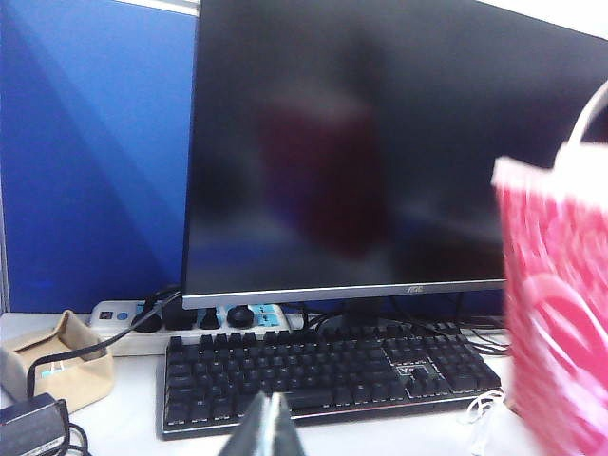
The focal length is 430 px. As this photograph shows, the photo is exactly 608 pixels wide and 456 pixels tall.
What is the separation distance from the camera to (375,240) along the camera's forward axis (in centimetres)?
54.0

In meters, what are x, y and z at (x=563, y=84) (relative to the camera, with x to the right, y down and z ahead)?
(0.328, -0.189, 0.565)

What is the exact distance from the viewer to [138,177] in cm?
61.2

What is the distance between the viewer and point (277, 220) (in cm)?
48.0

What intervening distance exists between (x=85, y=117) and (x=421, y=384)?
560 millimetres

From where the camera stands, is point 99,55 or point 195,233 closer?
point 195,233

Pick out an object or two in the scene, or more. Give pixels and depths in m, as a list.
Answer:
- keyboard (322, 375): 0.541 m

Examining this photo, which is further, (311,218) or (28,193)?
(28,193)

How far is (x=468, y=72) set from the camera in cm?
50.4

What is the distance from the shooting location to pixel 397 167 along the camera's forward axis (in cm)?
51.4

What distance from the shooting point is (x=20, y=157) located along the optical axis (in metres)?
0.566

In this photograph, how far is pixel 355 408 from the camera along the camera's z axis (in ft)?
1.701

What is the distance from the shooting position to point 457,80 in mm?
502

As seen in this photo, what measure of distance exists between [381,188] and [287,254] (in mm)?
137

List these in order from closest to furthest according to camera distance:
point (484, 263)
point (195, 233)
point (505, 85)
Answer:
point (195, 233), point (505, 85), point (484, 263)

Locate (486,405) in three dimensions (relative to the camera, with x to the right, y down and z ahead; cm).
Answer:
(22.7, 22.9, 56.4)

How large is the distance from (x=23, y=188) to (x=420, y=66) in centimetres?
53.2

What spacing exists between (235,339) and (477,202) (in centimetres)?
37.5
